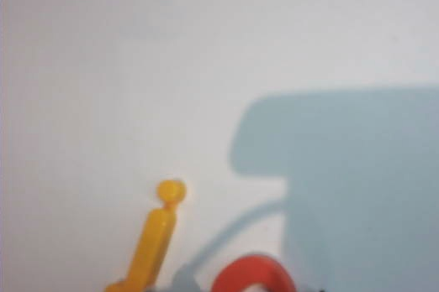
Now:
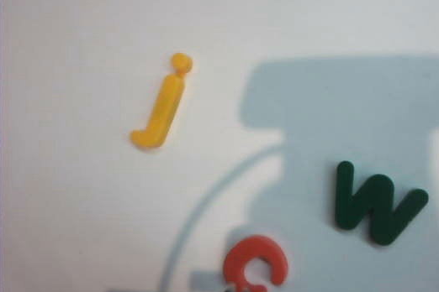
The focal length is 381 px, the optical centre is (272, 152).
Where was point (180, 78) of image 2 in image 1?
[169, 212]
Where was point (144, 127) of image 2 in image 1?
[124, 278]
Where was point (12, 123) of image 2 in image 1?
out of view
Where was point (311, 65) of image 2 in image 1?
[344, 194]
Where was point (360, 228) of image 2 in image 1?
out of view
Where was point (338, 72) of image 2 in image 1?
[383, 204]
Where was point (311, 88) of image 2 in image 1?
[346, 226]
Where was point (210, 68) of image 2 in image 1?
[209, 196]
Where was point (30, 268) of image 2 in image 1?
out of view
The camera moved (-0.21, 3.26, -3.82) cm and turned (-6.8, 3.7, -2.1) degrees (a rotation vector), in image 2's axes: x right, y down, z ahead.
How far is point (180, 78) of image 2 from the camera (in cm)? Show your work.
Match in image 1: (169, 212)
Lens distortion: small
With the camera's turn undone = (169, 212) rotated by (6.8, -3.7, 2.1) degrees = (142, 163)
Shift in y = 163 − 78 = 85 px
Pixels from centre = 163 − 152 = 11 px
Depth = (focal length × move down − pixels from centre × move ahead) ÷ shift = (381 × 3.26 − 11 × (-3.82)) ÷ 85 = (1242.06 − (-42.02)) ÷ 85 = 1284.08 ÷ 85 = 15.1 cm
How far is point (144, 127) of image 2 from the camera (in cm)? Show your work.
Match in image 1: (124, 278)
Lens distortion: small
With the camera's turn undone = (124, 278) rotated by (6.8, -3.7, 2.1) degrees = (96, 226)
Shift in y = 226 − 127 = 99 px
Pixels from centre = 226 − 152 = 74 px
Depth = (focal length × move down − pixels from centre × move ahead) ÷ shift = (381 × 3.26 − 74 × (-3.82)) ÷ 99 = (1242.06 − (-282.68)) ÷ 99 = 1524.74 ÷ 99 = 15.4 cm
